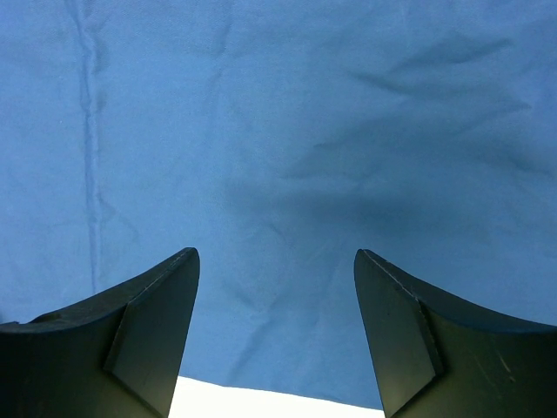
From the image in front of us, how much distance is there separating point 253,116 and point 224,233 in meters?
0.080

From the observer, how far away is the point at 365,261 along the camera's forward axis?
0.129m

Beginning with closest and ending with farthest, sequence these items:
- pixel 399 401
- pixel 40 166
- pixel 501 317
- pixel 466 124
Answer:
pixel 501 317, pixel 399 401, pixel 466 124, pixel 40 166

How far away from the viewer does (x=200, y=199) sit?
0.228 meters

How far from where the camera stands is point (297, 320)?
24.3cm

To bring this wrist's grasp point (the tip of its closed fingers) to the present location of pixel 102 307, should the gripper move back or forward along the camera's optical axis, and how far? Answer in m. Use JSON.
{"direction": "back", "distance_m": 0.067}

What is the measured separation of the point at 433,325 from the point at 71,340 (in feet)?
0.231

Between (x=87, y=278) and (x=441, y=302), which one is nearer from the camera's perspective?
(x=441, y=302)

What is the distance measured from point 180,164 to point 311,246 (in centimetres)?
10.1

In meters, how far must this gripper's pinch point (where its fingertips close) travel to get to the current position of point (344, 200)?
0.086

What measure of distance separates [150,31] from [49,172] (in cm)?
11.9

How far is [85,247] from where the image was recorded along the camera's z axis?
0.806ft

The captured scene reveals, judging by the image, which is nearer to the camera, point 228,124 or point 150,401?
point 150,401

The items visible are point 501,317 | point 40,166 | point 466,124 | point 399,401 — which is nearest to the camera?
point 501,317

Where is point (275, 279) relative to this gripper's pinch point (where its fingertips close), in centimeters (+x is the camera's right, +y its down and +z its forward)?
(0.2, 3.0, 8.8)

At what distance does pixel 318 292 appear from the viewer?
23.6 centimetres

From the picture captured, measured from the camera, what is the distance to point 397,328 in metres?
0.094

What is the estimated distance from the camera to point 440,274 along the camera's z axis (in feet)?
0.733

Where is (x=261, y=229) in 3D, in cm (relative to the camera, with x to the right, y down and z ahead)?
(-1.0, 1.4, 22.9)

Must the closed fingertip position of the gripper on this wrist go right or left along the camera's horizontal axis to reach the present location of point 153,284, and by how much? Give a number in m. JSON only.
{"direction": "left", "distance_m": 0.033}

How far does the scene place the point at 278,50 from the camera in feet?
0.654

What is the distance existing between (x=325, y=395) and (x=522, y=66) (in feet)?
0.828

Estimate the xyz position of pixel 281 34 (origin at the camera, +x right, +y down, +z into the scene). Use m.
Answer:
(0.003, -0.100, 0.197)

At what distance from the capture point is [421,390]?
78 mm

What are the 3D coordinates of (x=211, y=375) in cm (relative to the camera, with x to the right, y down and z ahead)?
(-5.1, 13.0, 26.4)

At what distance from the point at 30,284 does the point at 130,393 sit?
23.2 centimetres

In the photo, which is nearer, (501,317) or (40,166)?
(501,317)
